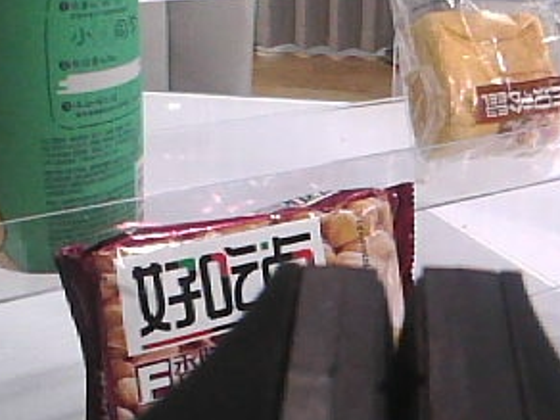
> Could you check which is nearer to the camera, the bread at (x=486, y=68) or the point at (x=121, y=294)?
point at (x=121, y=294)
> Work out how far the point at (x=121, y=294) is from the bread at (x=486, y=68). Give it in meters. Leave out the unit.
0.222
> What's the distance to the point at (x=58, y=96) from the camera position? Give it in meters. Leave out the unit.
0.352
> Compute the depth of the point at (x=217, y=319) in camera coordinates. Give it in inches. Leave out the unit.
13.8
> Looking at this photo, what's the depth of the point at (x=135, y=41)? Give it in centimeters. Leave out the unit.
36.9
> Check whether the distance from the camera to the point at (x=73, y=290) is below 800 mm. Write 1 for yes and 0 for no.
1
